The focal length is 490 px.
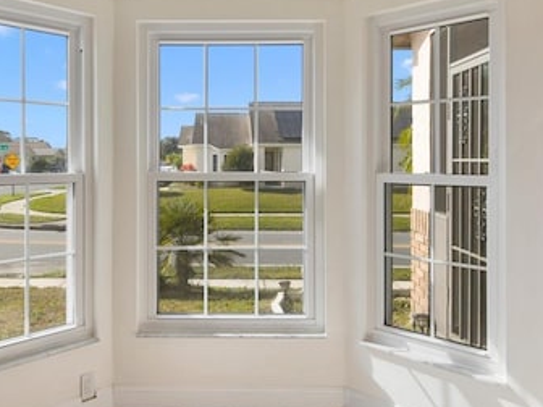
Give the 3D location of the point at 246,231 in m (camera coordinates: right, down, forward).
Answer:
(-0.15, 0.16, 2.78)

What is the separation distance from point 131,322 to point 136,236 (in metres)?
0.47

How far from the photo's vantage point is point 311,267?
2789 mm

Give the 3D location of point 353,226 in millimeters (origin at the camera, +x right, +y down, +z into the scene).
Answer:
(431, 119, 2689)

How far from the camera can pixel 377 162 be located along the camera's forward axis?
2.66m

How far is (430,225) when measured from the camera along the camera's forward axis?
256 centimetres

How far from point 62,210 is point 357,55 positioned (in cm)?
177

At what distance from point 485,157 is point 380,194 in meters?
0.54

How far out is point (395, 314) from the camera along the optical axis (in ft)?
8.87

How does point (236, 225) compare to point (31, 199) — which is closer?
point (31, 199)

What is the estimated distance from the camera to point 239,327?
109 inches

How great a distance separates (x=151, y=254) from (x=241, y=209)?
568 mm

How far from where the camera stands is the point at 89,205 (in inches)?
99.2

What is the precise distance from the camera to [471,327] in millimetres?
2476

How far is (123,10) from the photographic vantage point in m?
2.51

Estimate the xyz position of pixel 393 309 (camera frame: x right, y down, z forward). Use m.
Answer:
(0.64, 0.55, 2.71)

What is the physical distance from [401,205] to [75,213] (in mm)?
1723

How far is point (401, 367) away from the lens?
101 inches

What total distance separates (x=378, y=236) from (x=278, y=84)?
1.00 metres
